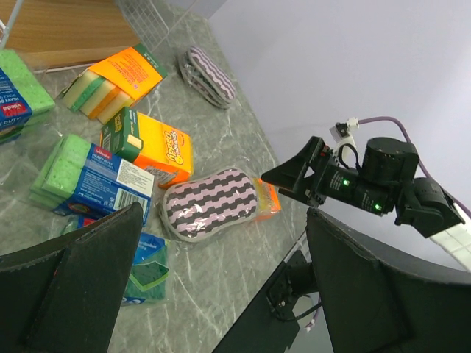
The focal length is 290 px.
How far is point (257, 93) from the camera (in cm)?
88.0
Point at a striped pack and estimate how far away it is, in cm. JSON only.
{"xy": [203, 206], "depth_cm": 43.4}
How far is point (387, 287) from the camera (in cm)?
7.0
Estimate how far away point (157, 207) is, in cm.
43.3
